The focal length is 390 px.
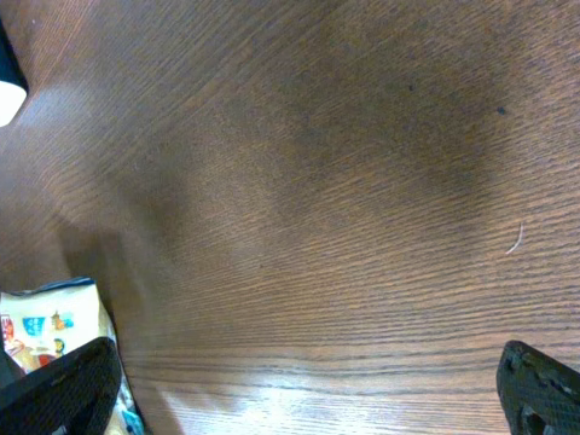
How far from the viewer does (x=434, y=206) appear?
15.4 centimetres

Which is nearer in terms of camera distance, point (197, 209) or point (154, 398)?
point (197, 209)

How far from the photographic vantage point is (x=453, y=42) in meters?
0.136

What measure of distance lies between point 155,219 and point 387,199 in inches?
6.94

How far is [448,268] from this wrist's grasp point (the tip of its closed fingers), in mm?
88

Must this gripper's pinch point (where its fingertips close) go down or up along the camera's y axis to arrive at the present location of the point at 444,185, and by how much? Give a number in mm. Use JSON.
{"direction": "up", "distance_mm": 47}

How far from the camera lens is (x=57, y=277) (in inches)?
16.47

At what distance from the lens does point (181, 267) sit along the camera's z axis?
0.273m

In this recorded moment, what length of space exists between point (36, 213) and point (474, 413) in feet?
1.399

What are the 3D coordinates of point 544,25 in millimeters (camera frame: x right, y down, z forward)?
(80, -61, 119)

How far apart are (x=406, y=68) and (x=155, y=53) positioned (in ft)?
0.516

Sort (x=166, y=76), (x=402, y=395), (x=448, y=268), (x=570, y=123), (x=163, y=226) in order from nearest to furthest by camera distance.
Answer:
(x=570, y=123), (x=448, y=268), (x=402, y=395), (x=166, y=76), (x=163, y=226)

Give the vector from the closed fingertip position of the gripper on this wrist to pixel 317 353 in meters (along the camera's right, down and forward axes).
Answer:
(0.011, 0.040, 0.119)

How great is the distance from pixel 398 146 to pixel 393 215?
0.029 m

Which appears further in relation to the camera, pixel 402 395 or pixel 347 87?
pixel 402 395

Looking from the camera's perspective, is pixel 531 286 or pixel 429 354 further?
pixel 429 354

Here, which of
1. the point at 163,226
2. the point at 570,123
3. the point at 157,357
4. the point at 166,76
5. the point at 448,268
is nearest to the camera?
the point at 570,123

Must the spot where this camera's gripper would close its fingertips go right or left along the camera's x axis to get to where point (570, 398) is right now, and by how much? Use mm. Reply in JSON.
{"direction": "right", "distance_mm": 46}

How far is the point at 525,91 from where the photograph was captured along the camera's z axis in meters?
0.126

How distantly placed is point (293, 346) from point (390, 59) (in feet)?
0.520

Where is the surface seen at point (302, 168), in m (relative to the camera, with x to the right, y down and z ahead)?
(0.006, -0.024, 0.190)

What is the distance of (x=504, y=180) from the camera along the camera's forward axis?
0.136 metres

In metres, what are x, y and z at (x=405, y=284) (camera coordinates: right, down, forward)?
(0.051, 0.030, 0.171)

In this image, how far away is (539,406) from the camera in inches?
3.01

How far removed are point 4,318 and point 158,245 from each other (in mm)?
225

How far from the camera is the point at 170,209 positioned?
264 millimetres

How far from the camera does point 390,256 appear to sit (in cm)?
17.2
